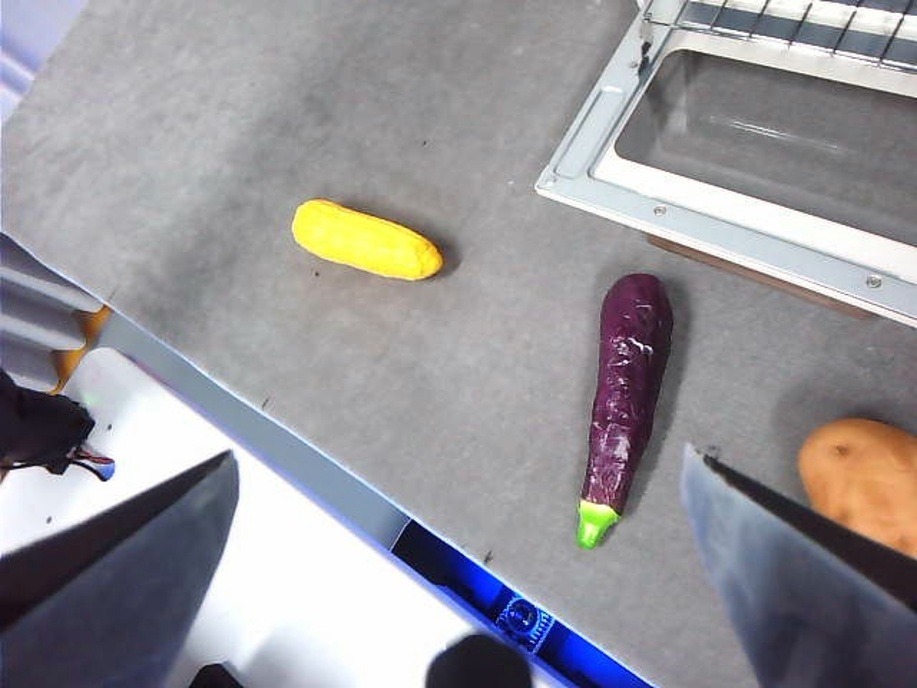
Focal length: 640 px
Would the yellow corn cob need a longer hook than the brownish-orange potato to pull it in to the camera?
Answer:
yes
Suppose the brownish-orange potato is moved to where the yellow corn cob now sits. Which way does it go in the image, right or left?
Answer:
left
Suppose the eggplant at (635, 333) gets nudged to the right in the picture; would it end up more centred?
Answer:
no
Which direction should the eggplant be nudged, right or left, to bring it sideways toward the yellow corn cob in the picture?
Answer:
left
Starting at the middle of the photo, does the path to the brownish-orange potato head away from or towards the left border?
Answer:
away from
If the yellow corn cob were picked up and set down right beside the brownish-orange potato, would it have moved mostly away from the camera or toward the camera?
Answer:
toward the camera
